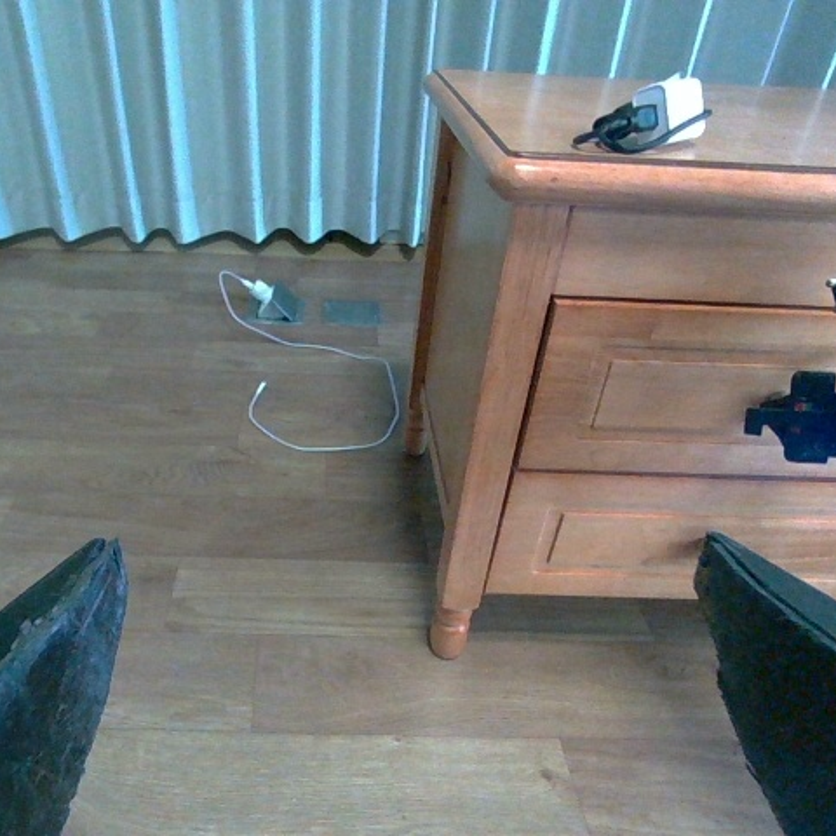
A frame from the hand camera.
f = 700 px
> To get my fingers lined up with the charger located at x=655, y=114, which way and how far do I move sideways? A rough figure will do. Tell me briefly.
Estimate: 8 in to the right.
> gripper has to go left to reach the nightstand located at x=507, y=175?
no
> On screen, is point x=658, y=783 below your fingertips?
Yes.
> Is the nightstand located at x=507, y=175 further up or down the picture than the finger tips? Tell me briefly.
The nightstand located at x=507, y=175 is further up in the picture.
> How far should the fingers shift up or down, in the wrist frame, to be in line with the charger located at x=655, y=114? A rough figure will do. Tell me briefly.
I'd say 1 in up.
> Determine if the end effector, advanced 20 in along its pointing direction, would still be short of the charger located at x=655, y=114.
no
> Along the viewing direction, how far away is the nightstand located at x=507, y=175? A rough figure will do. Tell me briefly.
17 in.
